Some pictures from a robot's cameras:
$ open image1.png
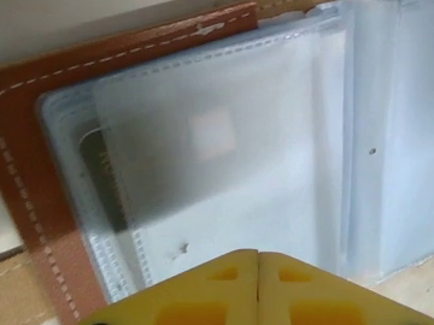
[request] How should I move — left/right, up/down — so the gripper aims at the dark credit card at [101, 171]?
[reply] 0.03m to the left / 0.02m up
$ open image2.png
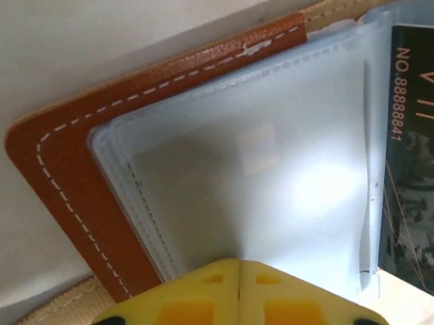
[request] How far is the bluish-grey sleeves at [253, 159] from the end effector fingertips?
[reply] about 0.04m
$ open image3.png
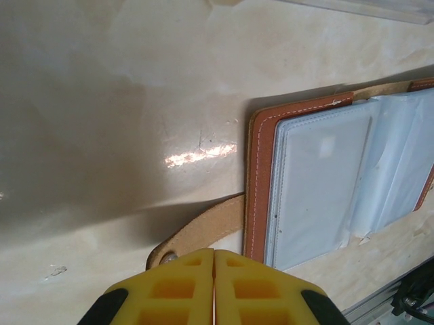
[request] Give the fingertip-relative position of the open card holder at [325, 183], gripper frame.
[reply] 0.06m to the right / 0.00m up / 0.05m forward
